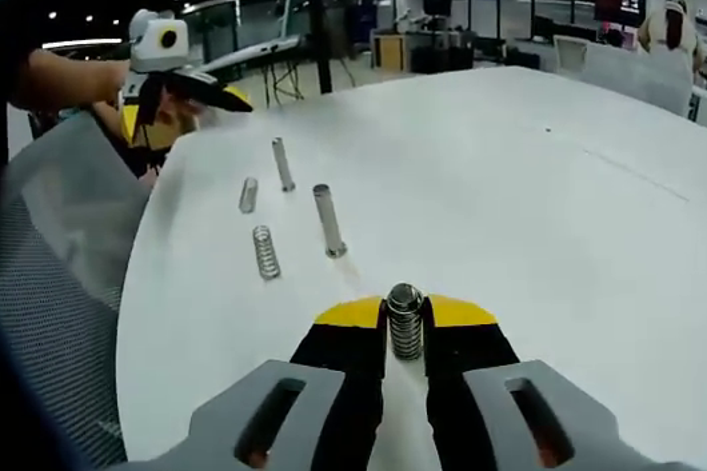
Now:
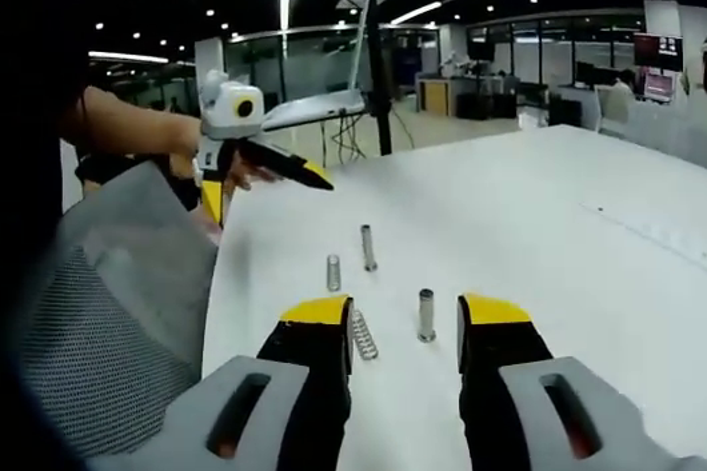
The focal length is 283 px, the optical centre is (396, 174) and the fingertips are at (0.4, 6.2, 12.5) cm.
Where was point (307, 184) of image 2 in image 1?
[230, 110]
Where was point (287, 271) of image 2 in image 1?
[210, 199]
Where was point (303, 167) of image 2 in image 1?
[223, 91]
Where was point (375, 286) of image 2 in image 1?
[290, 205]
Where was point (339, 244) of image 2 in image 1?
[265, 174]
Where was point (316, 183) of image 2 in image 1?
[238, 107]
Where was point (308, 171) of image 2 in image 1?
[229, 94]
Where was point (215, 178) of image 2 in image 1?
[134, 102]
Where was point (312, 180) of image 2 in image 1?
[234, 105]
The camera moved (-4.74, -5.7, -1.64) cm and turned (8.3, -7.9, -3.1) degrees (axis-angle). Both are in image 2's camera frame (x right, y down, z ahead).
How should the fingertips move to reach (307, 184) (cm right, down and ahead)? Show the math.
In image 1: (230, 110)
Lens distortion: too large to triangulate
Estimated depth ~ 34.8 cm
Right of the camera ~ -11.4 cm
Down from the camera ~ 1.3 cm
Offset = (right, down, depth) - fingertips = (-11.4, 1.3, 34.8) - (0.4, 6.2, 12.5) = (-11.8, -4.9, 22.3) cm
Between the fingers? no
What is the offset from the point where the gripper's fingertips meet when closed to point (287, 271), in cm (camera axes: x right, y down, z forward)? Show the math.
In image 1: (210, 199)
Lens distortion: too large to triangulate
Estimated depth ~ 31.6 cm
Right of the camera ~ -13.5 cm
Down from the camera ~ 12.0 cm
Offset = (right, down, depth) - fingertips = (-13.5, 12.0, 31.6) - (0.4, 6.2, 12.5) = (-13.9, 5.8, 19.1) cm
Between the fingers? no
